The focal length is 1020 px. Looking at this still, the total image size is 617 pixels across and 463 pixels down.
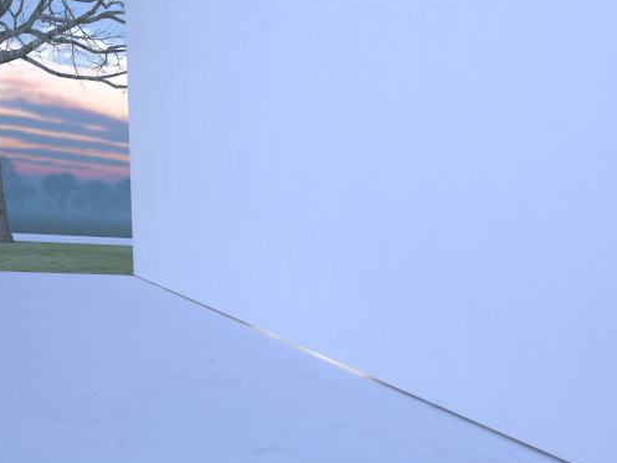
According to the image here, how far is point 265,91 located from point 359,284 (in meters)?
1.56

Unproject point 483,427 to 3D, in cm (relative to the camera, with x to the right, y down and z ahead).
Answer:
(51, 56, 300)

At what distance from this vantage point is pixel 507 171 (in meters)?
2.95

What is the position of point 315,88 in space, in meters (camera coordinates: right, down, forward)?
(0.04, -0.54, 4.57)

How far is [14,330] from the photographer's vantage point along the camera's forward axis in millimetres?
4918

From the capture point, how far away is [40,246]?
14.1m

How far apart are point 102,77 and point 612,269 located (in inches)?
514

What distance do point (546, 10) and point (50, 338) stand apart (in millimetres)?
2754

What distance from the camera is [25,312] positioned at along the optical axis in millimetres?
5775

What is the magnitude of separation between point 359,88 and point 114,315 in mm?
2322

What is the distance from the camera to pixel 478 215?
3.10 m

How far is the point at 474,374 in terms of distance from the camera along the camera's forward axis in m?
3.06

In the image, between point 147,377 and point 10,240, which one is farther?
point 10,240

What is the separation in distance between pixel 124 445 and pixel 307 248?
84.4 inches

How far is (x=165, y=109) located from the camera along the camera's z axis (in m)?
7.68

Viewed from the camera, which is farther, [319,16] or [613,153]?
[319,16]

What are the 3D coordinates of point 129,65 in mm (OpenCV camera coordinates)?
(-1376, -1201, 9091)

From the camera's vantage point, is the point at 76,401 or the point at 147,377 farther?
the point at 147,377

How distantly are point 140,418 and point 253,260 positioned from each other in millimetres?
2579

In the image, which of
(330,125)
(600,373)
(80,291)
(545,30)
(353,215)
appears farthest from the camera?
(80,291)

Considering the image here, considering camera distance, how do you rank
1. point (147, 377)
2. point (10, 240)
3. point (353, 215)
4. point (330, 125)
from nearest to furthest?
point (147, 377), point (353, 215), point (330, 125), point (10, 240)

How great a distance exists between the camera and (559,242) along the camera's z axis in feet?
8.71

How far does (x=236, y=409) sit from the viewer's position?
124 inches
